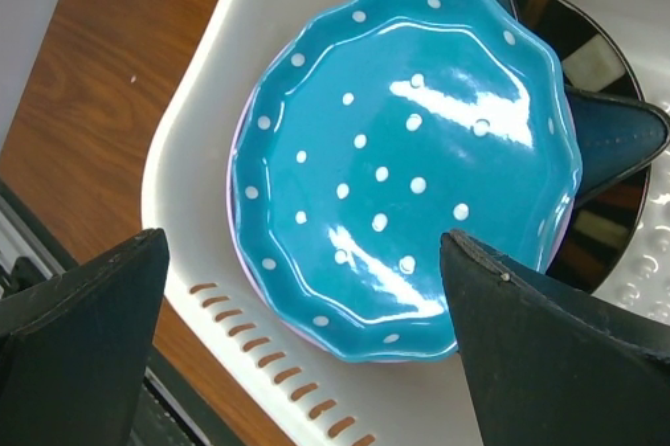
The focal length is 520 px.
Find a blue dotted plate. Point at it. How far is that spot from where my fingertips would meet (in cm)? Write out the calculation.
Where the fingertips would meet: pixel (300, 237), depth ≈ 14.9 cm
Blue dotted plate: pixel (411, 119), depth ≈ 26.9 cm
Forward = object depth - fingertip depth = 26.9 - 14.9 = 12.0 cm
Right of the fingertips ≈ 5.6 cm
Down from the fingertips ≈ -4.6 cm
Total distance = √(forward² + right² + down²) = √(12.0² + 5.6² + (-4.6)²) = 14.0 cm
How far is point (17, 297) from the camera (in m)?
0.094
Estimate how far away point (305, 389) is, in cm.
24.7
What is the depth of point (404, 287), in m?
0.260
